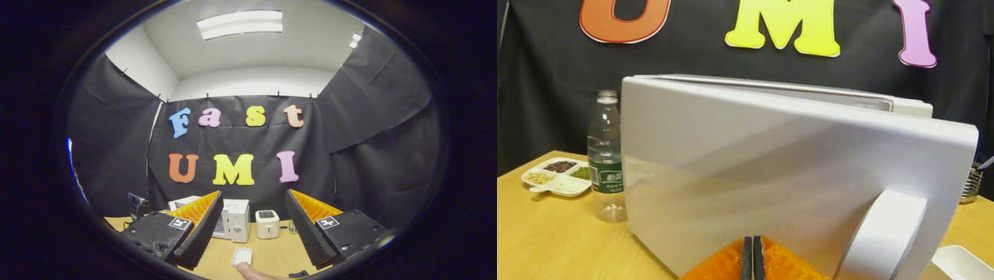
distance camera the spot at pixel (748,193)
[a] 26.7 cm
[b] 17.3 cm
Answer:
[b]
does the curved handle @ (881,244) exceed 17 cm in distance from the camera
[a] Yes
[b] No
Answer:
[b]
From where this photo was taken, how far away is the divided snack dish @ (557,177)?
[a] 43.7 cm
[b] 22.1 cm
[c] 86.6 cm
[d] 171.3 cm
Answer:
[a]
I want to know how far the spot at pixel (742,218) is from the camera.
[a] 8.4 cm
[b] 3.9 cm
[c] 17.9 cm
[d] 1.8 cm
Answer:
[c]
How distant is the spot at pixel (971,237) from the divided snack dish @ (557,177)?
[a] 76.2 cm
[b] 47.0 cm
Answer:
[a]
